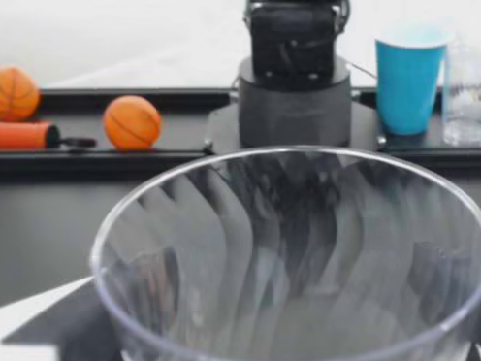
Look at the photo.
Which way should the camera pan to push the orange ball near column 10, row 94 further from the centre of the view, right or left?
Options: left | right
right
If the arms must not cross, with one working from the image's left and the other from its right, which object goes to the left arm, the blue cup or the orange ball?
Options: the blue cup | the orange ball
the orange ball
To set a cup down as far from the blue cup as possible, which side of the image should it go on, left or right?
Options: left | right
left
